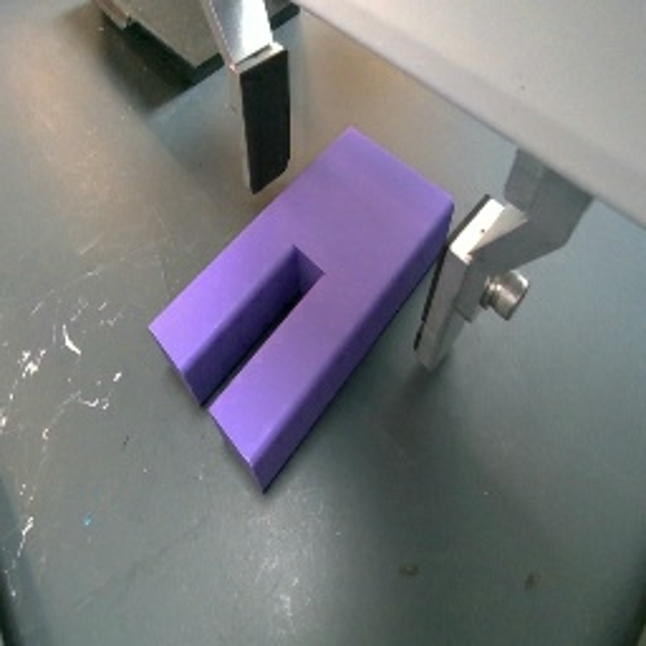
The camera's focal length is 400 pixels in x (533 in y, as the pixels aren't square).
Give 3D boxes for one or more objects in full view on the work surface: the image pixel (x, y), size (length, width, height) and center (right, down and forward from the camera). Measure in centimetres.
purple U-shaped block: [276, 324], [9.9, 5.3, 2.0], [-0.3, -0.9, 14.3] cm

